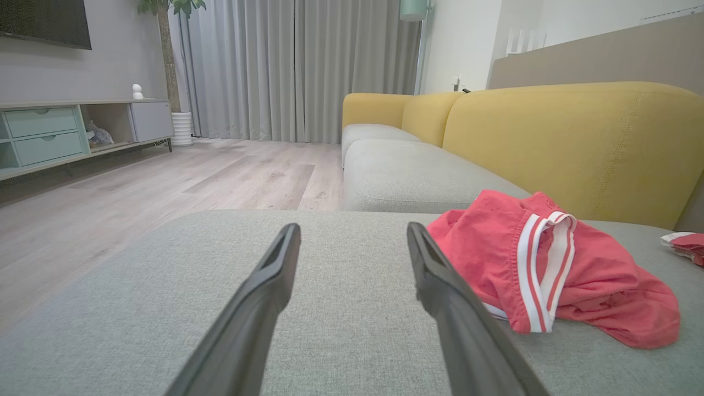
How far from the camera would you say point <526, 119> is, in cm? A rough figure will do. around 94 cm
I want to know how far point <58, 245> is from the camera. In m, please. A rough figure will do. around 1.01 m
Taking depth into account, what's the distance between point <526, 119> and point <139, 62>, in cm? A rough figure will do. around 336 cm
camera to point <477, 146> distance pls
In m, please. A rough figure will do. around 1.28 m
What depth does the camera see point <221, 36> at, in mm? around 3239 mm
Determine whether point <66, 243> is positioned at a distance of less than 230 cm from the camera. yes
